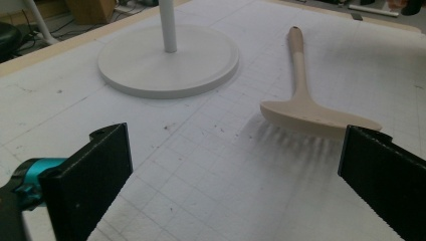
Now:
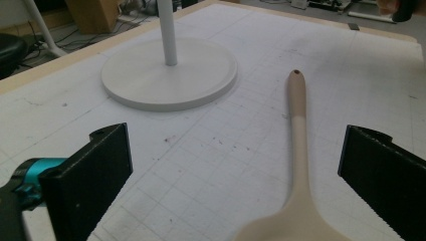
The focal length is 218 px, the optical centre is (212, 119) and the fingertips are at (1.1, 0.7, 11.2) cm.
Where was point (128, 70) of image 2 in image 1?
[125, 57]
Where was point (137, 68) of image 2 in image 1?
[135, 55]
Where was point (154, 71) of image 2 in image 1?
[152, 58]
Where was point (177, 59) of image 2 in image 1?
[176, 46]
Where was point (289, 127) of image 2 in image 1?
[293, 116]
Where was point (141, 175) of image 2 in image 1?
[140, 163]
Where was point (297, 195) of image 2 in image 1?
[304, 184]
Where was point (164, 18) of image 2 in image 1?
[164, 1]
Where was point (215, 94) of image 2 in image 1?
[216, 82]
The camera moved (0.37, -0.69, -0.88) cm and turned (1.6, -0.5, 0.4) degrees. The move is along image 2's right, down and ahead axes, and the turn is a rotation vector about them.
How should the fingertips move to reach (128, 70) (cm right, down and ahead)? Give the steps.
Same point in image 1: (125, 57)
Lens distortion: small
Without the rotation = (125, 57) rotated by (-1.6, 0.5, -0.4) degrees = (127, 64)
Shift in y = 64 - 70 = -6 px, too small to triangulate
Depth by eye ≈ 32.6 cm
Right of the camera = (x - centre x) * depth / focal length = (128 - 212) * 32.6 / 218 = -12.6 cm
Down from the camera = (y - centre y) * depth / focal length = (70 - 119) * 32.6 / 218 = -7.3 cm
From the fingertips = (right, down, depth) - fingertips = (-12.6, -7.3, 32.6) - (1.1, 0.7, 11.2) = (-13.7, -8.0, 21.4) cm
Would the fingertips close on that exact spot? no
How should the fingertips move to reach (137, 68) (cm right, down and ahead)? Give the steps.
Same point in image 1: (135, 55)
Lens distortion: small
Without the rotation = (135, 55) rotated by (-1.6, 0.5, -0.4) degrees = (137, 62)
Shift in y = 62 - 68 = -6 px, too small to triangulate
Depth by eye ≈ 33.0 cm
Right of the camera = (x - centre x) * depth / focal length = (137 - 212) * 33.0 / 218 = -11.4 cm
Down from the camera = (y - centre y) * depth / focal length = (68 - 119) * 33.0 / 218 = -7.7 cm
From the fingertips = (right, down, depth) - fingertips = (-11.4, -7.7, 33.0) - (1.1, 0.7, 11.2) = (-12.5, -8.4, 21.8) cm
Would the fingertips close on that exact spot? no
